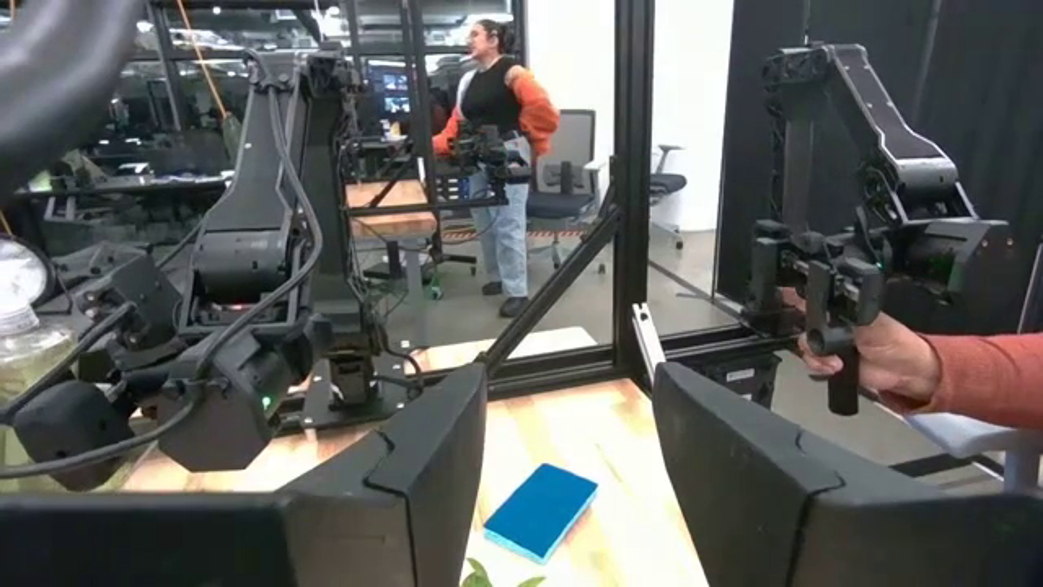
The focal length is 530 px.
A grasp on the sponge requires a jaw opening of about six centimetres.
